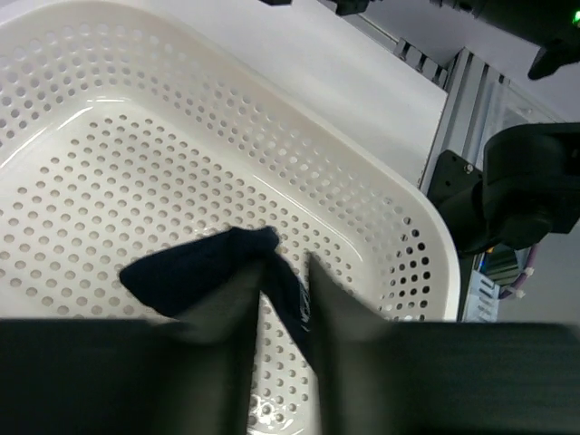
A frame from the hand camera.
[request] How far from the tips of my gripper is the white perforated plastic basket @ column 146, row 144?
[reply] 21.0 cm
